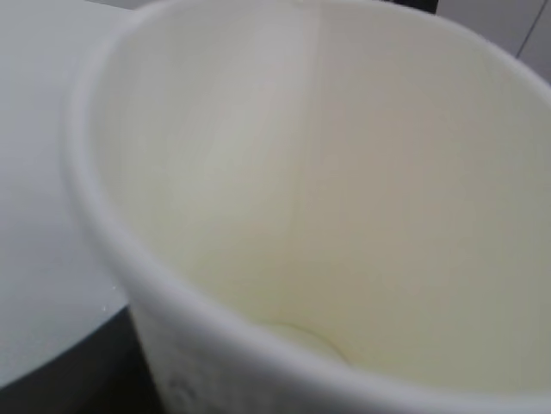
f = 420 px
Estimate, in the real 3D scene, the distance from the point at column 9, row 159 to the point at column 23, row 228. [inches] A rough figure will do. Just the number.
2
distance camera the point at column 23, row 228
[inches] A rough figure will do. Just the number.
8
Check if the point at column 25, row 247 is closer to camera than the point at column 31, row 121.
Yes.
